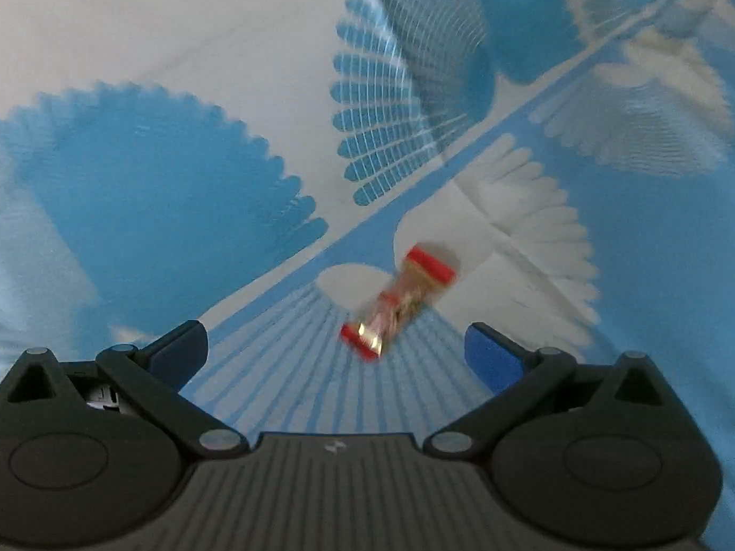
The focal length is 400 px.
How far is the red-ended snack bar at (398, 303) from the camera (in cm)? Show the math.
Real span ~ 7.0 cm
Edges: (356, 351), (438, 258)
Span in pixels = sqrt((438 - 356)**2 + (351 - 258)**2) = 124 px
Depth = focal length * real span / span in pixels = 400 * 7.0 / 124 = 22.6 cm
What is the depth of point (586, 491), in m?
0.041
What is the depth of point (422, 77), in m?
0.228
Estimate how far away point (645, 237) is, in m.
0.201
